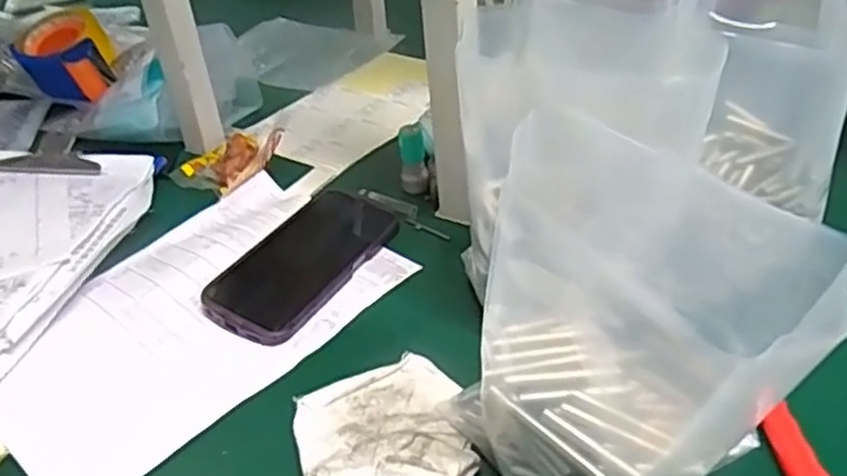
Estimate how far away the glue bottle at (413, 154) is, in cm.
65.4
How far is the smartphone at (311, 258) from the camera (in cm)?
57.7
